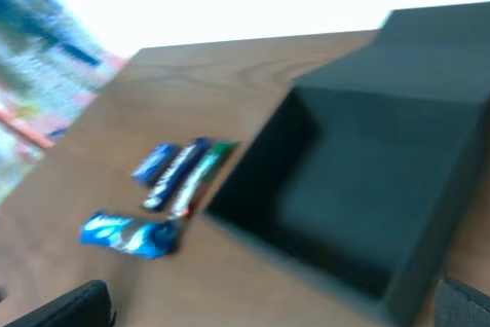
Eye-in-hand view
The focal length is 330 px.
tool tip to the small blue packet near column 143, row 238, distance please
I need it in centimeters.

about 34.7 cm

